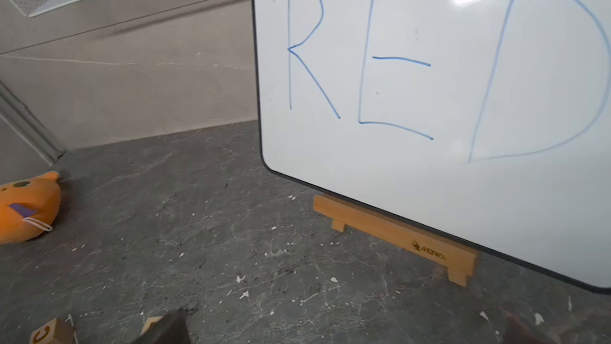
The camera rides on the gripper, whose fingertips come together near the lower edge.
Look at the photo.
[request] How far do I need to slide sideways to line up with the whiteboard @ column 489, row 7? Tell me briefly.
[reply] For the whiteboard @ column 489, row 7: 0.104 m to the right.
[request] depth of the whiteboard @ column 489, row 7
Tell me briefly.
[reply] Somewhere near 0.249 m.
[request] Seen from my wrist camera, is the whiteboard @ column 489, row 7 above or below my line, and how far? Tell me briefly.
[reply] Roughly 0.064 m up.
